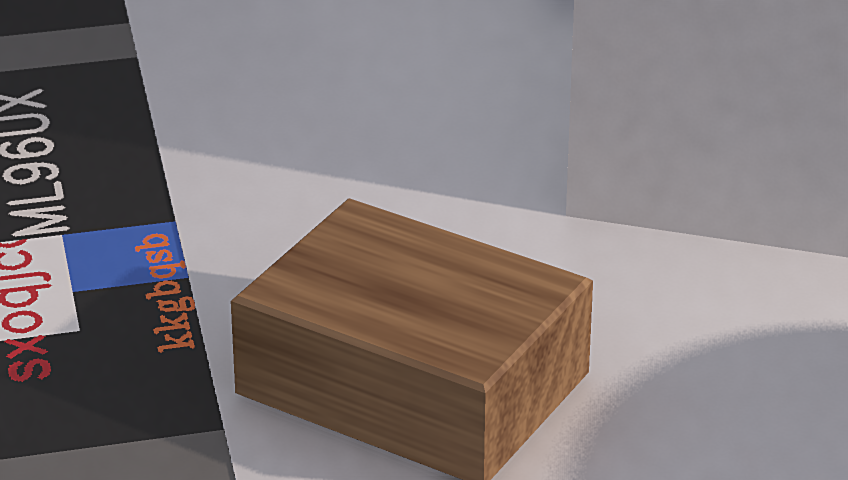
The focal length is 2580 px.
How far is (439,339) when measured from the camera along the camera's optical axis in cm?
50.8

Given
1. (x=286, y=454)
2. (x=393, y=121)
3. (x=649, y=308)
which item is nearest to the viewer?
(x=286, y=454)

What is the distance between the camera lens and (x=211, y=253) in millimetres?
578

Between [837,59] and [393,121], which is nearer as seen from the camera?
[837,59]

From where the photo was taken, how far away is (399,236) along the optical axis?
21.17 inches

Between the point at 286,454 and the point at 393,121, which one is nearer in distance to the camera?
the point at 286,454

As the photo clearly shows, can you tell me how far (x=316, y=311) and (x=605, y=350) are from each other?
0.069 meters

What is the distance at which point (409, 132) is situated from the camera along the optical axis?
62.1 centimetres

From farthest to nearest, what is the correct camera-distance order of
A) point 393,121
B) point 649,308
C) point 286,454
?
point 393,121 > point 649,308 > point 286,454

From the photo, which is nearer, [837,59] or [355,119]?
[837,59]

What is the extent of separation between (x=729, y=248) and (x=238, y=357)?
0.121 meters

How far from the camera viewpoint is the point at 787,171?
56.8 centimetres

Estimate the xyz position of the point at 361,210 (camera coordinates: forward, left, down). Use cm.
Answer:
(54.6, 1.3, -0.6)

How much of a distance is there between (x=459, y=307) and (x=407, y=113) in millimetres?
120

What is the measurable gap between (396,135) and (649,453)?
13.2cm

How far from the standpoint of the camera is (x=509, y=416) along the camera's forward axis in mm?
509

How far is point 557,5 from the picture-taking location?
67.3cm

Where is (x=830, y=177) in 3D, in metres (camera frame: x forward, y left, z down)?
(0.566, -0.089, -0.014)

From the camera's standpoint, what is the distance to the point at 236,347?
1.726 feet

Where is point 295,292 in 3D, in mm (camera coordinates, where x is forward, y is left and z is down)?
(521, 26, 11)

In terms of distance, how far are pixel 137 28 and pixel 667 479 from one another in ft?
0.719

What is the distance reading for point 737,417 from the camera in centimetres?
52.8

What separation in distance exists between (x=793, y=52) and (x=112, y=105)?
175 millimetres
